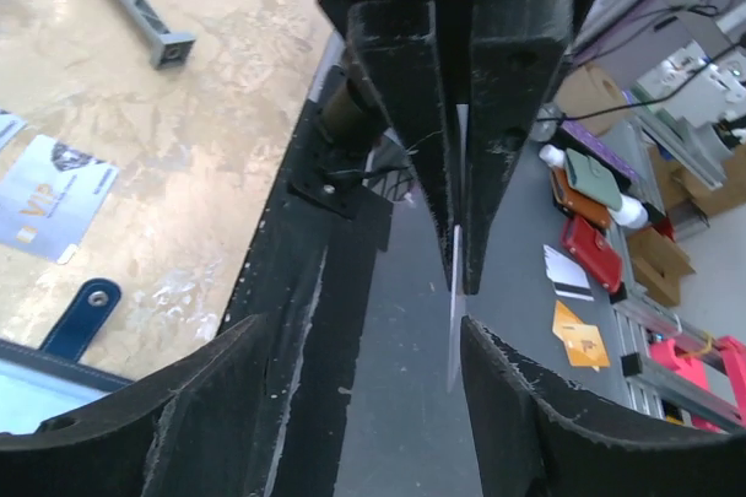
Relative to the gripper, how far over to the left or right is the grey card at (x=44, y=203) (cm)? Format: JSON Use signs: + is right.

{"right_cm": -21.5}

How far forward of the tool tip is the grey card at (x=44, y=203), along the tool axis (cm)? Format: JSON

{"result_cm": 14.8}

